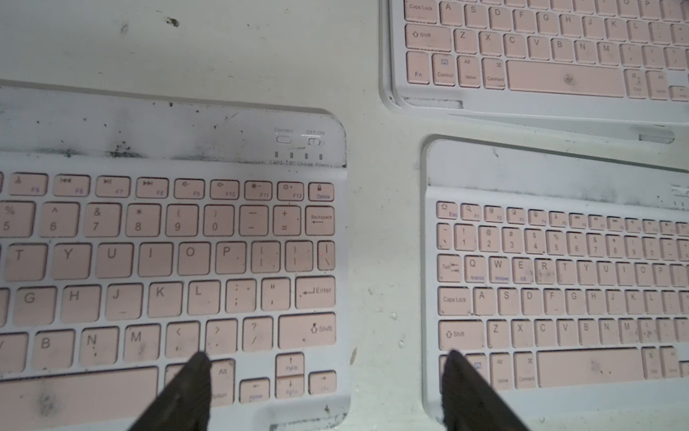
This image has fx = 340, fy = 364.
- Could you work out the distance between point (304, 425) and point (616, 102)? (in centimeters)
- Straight line: 27.2 centimeters.
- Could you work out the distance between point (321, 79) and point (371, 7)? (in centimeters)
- Straight line: 5.6 centimeters.
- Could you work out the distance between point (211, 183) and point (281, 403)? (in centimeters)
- Straight line: 10.2 centimeters.
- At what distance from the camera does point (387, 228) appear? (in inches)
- Roughly 7.7 inches.
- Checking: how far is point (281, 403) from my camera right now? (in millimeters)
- That's 168 millimeters.
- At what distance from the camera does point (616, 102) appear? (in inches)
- The depth is 9.4 inches.
